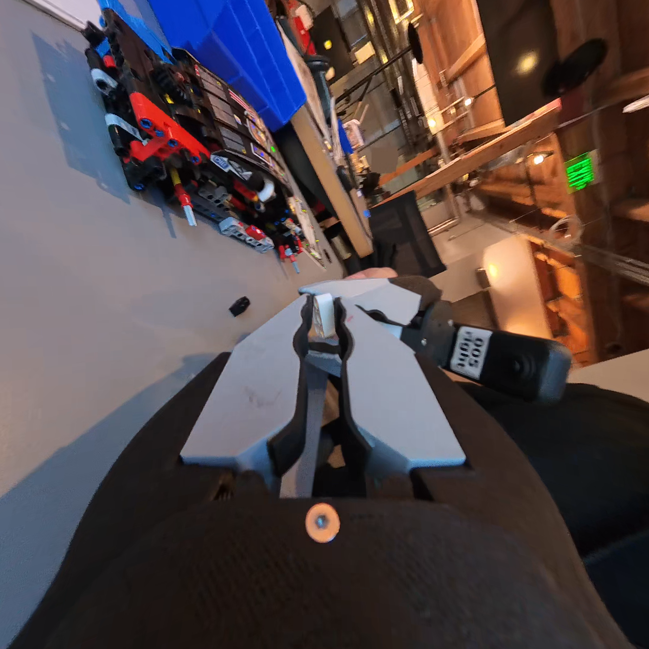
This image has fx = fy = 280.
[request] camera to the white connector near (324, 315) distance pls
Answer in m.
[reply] 0.140 m
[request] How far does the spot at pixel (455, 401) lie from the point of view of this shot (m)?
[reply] 0.078 m
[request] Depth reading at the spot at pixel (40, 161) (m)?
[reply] 0.134 m
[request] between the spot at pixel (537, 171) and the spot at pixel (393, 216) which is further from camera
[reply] The spot at pixel (537, 171)
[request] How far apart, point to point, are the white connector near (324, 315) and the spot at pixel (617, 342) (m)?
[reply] 5.923 m
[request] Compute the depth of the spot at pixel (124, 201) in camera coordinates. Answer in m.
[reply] 0.170 m
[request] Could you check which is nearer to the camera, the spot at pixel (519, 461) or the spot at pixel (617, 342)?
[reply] The spot at pixel (519, 461)
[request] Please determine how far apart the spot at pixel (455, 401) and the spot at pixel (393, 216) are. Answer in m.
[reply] 1.520 m
